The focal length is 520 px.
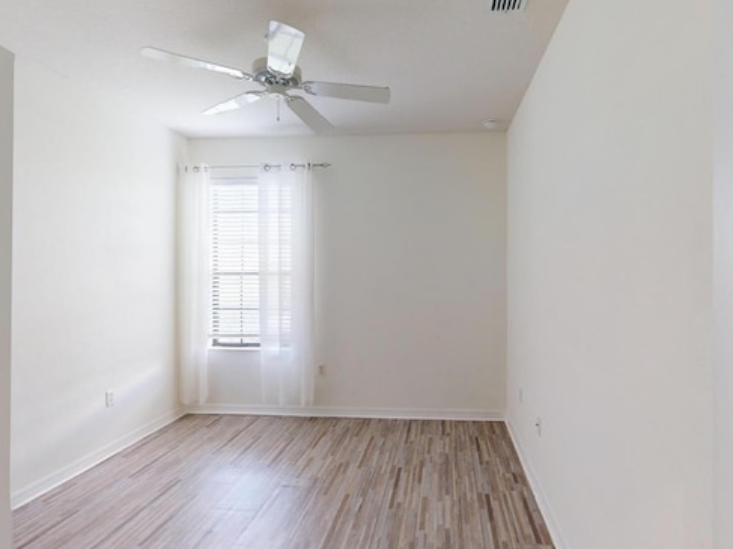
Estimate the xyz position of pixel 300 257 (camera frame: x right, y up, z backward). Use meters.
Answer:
(-0.62, 0.15, -4.81)

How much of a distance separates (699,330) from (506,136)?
389cm

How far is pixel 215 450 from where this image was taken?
3934 mm

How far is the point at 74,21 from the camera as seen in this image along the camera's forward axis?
8.24 feet

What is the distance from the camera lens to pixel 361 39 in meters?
2.76

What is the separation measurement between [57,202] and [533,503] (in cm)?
343

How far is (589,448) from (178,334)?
394 centimetres

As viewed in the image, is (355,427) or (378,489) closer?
(378,489)

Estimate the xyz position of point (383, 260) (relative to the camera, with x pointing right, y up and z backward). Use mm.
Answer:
(152, 127, -4899)

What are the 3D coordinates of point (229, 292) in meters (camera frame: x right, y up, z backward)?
(-1.32, -0.17, -4.97)

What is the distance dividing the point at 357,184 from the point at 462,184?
98 centimetres

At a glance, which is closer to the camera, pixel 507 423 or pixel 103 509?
pixel 103 509

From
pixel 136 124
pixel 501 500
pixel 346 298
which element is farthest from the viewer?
pixel 346 298

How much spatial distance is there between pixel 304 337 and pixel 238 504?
1.97 meters

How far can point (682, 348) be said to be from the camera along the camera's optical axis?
1.22 meters

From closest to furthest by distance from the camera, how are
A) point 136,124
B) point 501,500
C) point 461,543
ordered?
1. point 461,543
2. point 501,500
3. point 136,124

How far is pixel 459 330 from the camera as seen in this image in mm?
4836

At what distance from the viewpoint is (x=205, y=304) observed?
16.1ft

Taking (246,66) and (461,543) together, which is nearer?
(461,543)

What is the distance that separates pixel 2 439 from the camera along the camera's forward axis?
1320 mm

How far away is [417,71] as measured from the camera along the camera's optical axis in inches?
128

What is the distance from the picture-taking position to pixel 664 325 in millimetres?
1331

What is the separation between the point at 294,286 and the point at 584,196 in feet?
10.3
